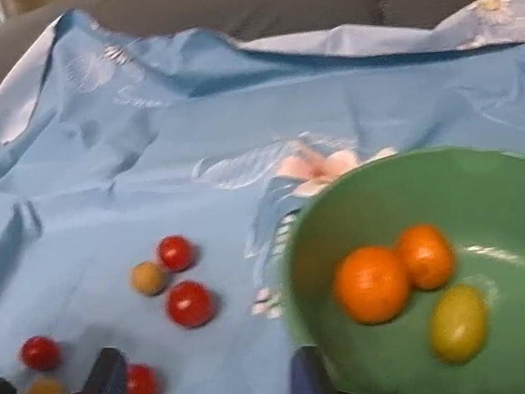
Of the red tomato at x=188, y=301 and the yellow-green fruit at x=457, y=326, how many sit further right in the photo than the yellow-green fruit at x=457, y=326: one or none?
None

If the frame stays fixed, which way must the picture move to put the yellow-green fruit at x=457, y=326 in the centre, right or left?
Left

